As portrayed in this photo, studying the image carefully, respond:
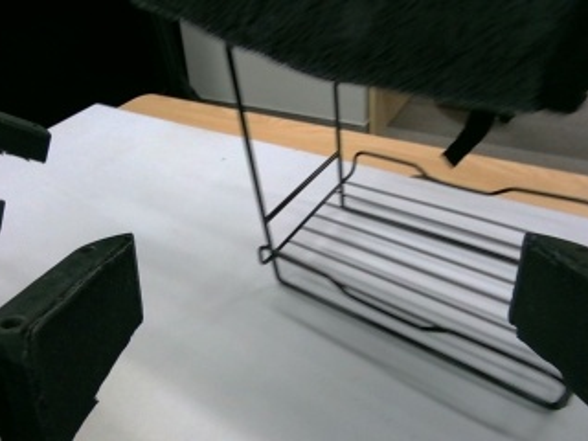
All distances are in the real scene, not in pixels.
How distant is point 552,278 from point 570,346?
1.3 cm

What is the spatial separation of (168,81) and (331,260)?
1.367 metres

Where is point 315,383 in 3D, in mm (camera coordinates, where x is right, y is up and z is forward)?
(13, -104, 256)

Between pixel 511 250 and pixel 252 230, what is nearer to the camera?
pixel 511 250

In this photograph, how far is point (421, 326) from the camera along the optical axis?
275 mm

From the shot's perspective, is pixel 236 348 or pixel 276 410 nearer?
pixel 276 410

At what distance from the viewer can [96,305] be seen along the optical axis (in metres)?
0.072

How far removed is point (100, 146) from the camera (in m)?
0.552

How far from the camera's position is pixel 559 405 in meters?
0.225

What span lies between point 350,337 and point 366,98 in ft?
4.578

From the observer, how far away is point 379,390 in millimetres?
247

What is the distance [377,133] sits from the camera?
65.32 inches

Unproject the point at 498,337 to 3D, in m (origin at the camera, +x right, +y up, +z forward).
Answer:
(0.135, -0.077, 0.265)

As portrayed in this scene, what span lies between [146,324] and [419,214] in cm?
25.2

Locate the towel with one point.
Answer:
(414, 43)

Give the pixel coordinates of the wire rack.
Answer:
[414,267]

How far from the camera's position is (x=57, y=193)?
46.5cm

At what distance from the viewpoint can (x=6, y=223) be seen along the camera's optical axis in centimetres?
43.1

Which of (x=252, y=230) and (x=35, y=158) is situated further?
(x=252, y=230)
